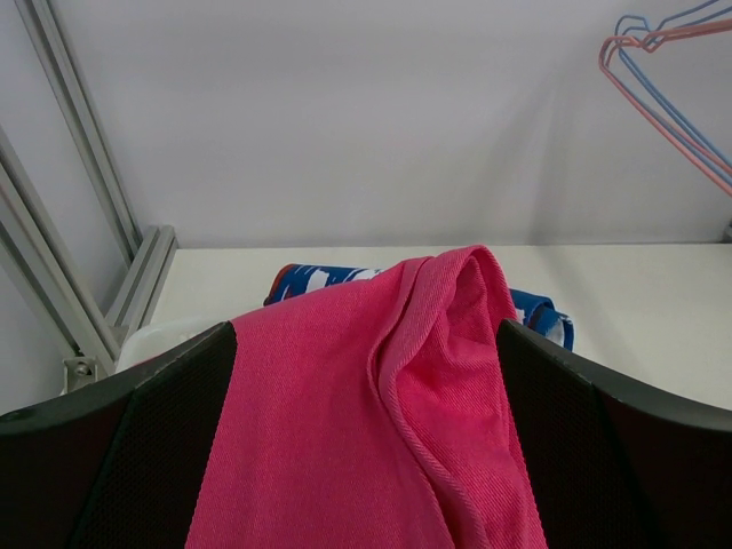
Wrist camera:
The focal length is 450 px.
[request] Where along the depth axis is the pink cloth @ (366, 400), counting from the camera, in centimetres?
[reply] 25.6
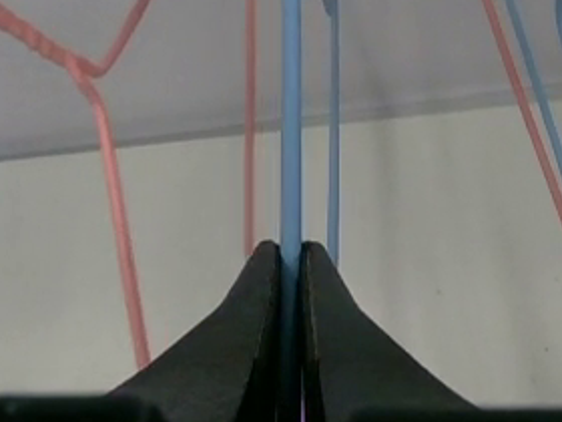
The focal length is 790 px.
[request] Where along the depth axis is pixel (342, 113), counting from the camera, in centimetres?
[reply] 72.1
